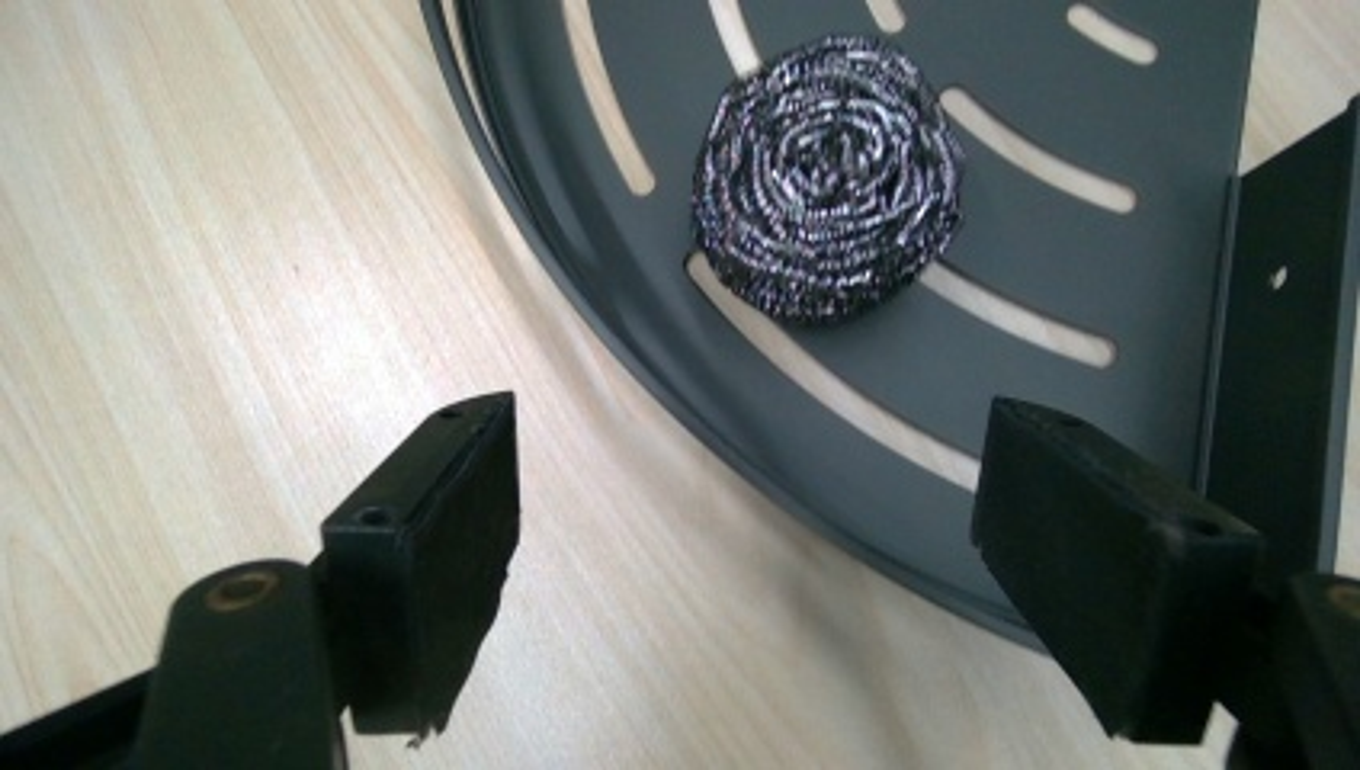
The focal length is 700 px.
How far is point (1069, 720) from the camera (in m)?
0.165
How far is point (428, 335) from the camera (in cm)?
18.7
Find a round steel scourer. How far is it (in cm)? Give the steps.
Position in the image: (829, 174)
Edge pixels: (699, 246), (946, 122)
Size in the image = √((946 - 699)² + (246 - 122)²) = 276 px
Actual size ≈ 5.8 cm
Distance = focal length × actual size / size in the image = 700 × 5.8 / 276 = 14.7 cm
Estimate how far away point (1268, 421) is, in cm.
15.2
